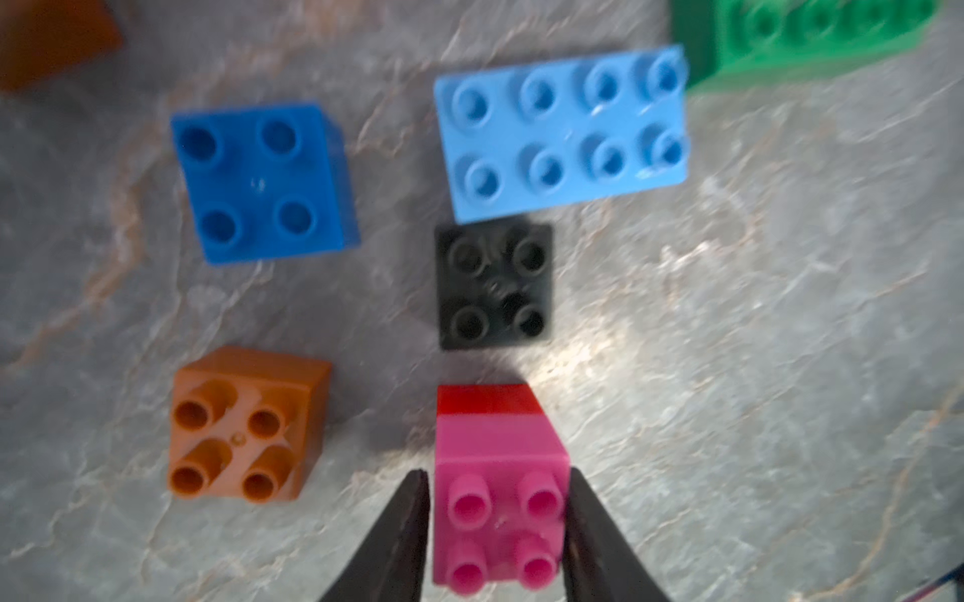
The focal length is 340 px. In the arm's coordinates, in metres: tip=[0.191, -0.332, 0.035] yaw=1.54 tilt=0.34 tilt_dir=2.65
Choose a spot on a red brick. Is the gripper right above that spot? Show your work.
Red brick: pixel (485, 401)
Spot straight below the gripper: (486, 488)
Gap right in the picture ≈ 0.001 m
Gap up in the picture ≈ 0.018 m
Picture right, in the arm's axes = (cos(yaw), sin(yaw)) = (cos(1.54), sin(1.54)) = (0.031, 1.000)
Picture up, in the arm's axes = (-sin(yaw), cos(yaw)) = (-1.000, 0.031)
Move = gap right × picture right + gap up × picture up = 0.001 × (0.031, 1.000) + 0.018 × (-1.000, 0.031) = (-0.018, 0.002) m
New position = tip + move = (0.191, -0.332) + (-0.018, 0.002) = (0.173, -0.330) m
Length of the move = √((-0.018)² + 0.002²) = 0.018 m
Lined up (within 0.02 m)? 0.018 < 0.02, so yes
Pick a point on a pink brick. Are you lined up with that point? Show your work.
Pink brick: pixel (500, 500)
Spot straight below the gripper: (486, 488)
Gap right in the picture ≈ 0.001 m
Gap up in the picture ≈ 0.008 m (measured in the arm's xy plane; from this camera angle, the point appears below the landing spot)
Picture right, in the arm's axes = (cos(yaw), sin(yaw)) = (cos(1.54), sin(1.54)) = (0.031, 1.000)
Picture up, in the arm's axes = (-sin(yaw), cos(yaw)) = (-1.000, 0.031)
Move = gap right × picture right + gap up × picture up = 0.001 × (0.031, 1.000) + 0.008 × (-1.000, 0.031) = (-0.008, 0.001) m
New position = tip + move = (0.191, -0.332) + (-0.008, 0.001) = (0.183, -0.331) m
Length of the move = √((-0.008)² + 0.001²) = 0.008 m
Lined up (within 0.02 m)? 0.008 < 0.02, so yes
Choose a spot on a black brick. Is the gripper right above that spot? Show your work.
Black brick: pixel (496, 287)
Spot straight below the gripper: (486, 488)
Gap right in the picture ≈ 0.003 m
Gap up in the picture ≈ 0.053 m
Picture right, in the arm's axes = (cos(yaw), sin(yaw)) = (cos(1.54), sin(1.54)) = (0.031, 1.000)
Picture up, in the arm's axes = (-sin(yaw), cos(yaw)) = (-1.000, 0.031)
Move = gap right × picture right + gap up × picture up = 0.003 × (0.031, 1.000) + 0.053 × (-1.000, 0.031) = (-0.053, 0.005) m
New position = tip + move = (0.191, -0.332) + (-0.053, 0.005) = (0.138, -0.327) m
Length of the move = √((-0.053)² + 0.005²) = 0.053 m
Lined up (within 0.02 m)? 0.053 ≥ 0.02, so no
